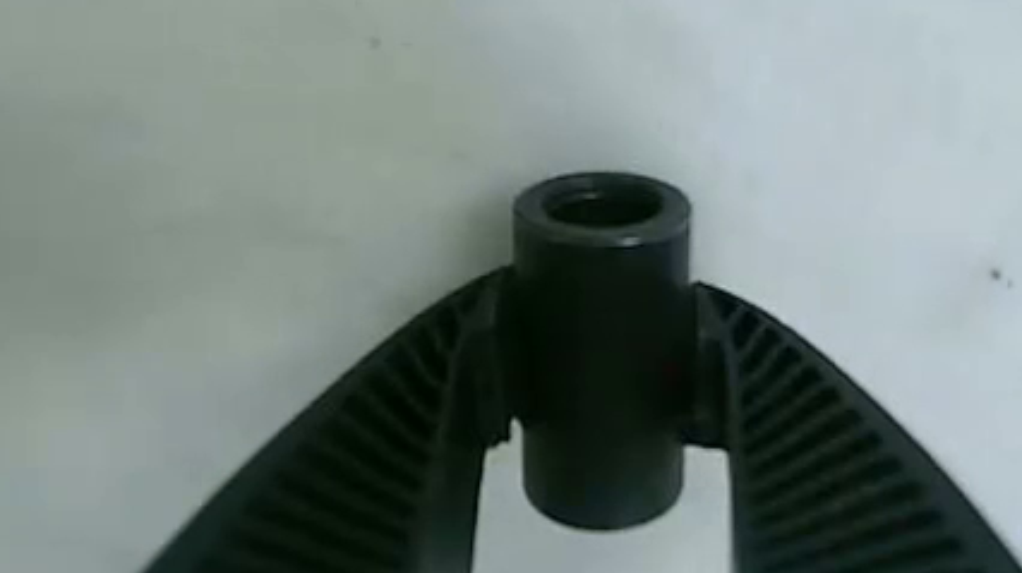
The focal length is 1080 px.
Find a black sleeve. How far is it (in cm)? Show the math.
Position in the image: (603, 305)
Endpoints: (606, 173), (606, 531)
Size in the image = 531 - 173 = 358 px
True size ≈ 4.1 cm
Distance = focal length × true size / size in the image = 1080 × 4.1 / 358 = 12.4 cm
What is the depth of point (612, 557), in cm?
14.7
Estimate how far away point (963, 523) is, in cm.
9.1
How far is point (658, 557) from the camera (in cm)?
14.8
